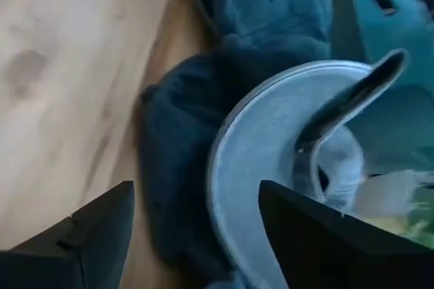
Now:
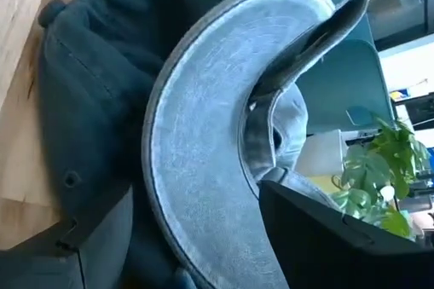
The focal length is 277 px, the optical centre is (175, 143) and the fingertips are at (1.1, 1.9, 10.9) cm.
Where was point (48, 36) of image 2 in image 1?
[146, 110]
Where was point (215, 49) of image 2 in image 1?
[258, 113]
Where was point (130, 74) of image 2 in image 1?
[200, 132]
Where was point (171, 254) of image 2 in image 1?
[227, 261]
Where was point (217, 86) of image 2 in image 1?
[265, 137]
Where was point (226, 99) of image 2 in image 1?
[273, 146]
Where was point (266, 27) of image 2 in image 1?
[301, 93]
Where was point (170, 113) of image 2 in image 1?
[227, 158]
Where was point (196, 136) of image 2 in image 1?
[249, 174]
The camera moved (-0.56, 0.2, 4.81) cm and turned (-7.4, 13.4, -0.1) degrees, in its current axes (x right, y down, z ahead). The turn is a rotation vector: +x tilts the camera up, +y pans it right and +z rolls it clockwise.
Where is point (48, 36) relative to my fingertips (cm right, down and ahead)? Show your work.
In image 1: (146, 110)
Lens distortion: small
Without the rotation = (146, 110) rotated by (7.4, -13.4, 0.1) degrees = (76, 70)
Parallax in y = 70 - 36 = 34 px
Pixels from centre = 70 - 143 = -73 px
Depth = (focal length * move down - pixels from centre * move ahead) / parallax = (277 * 0.2 - (-73) * 4.81) / 34 = (55.4 - (-351.13)) / 34 = 406.53 / 34 = 12.0 cm
Right of the camera = (x - centre x) * depth / focal length = (48 - 175) * 12.0 / 277 = -5.5 cm
Down from the camera = (y - centre y) * depth / focal length = (36 - 143) * 12.0 / 277 = -4.6 cm
From the fingertips = (right, down, depth) - fingertips = (-5.5, -4.6, 12.0) - (1.1, 1.9, 10.9) = (-6.6, -6.5, 1.1) cm
Is that point where the fingertips would close? no
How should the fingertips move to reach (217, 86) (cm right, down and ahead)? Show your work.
In image 1: (265, 137)
Lens distortion: small
Without the rotation = (265, 137) rotated by (7.4, -13.4, 0.1) degrees = (198, 102)
Parallax in x = 198 - 217 = -19 px
Pixels from centre = 198 - 175 = 23 px
Depth = (focal length * move right - pixels from centre * move ahead) / parallax = (277 * (-0.56) - 23 * 4.81) / (-19) = (-155.12 - 110.63) / (-19) = -265.75 / (-19) = 14.0 cm
Right of the camera = (x - centre x) * depth / focal length = (217 - 175) * 14.0 / 277 = 2.1 cm
Down from the camera = (y - centre y) * depth / focal length = (86 - 143) * 14.0 / 277 = -2.9 cm
From the fingertips = (right, down, depth) - fingertips = (2.1, -2.9, 14.0) - (1.1, 1.9, 10.9) = (1.0, -4.8, 3.1) cm
Is that point where the fingertips would close? no
